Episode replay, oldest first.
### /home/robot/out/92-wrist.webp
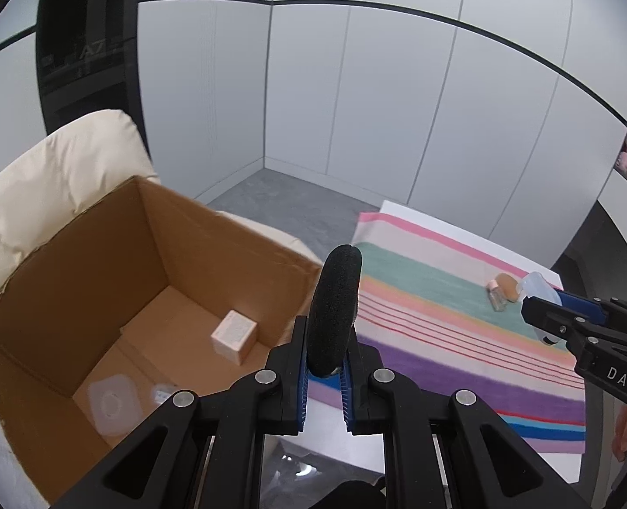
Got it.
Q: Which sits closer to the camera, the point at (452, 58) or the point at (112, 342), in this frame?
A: the point at (112, 342)
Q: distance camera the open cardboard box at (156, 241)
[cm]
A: 35.1 centimetres
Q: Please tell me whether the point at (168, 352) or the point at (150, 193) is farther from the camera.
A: the point at (168, 352)
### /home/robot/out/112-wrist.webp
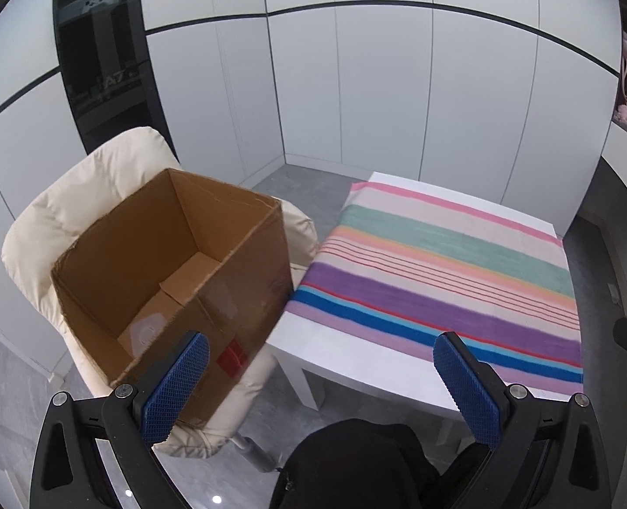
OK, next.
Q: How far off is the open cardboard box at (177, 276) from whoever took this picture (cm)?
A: 52.0 centimetres
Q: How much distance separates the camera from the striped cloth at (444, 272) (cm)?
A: 44.3 centimetres
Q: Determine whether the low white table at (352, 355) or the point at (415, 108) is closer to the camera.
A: the low white table at (352, 355)
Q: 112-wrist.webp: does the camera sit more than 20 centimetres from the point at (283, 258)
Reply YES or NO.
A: YES
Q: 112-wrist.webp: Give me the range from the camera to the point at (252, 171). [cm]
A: 151.7 centimetres
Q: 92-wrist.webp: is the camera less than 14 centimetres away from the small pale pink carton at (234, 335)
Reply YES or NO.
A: NO
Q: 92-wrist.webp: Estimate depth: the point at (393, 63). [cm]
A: 89.9 centimetres
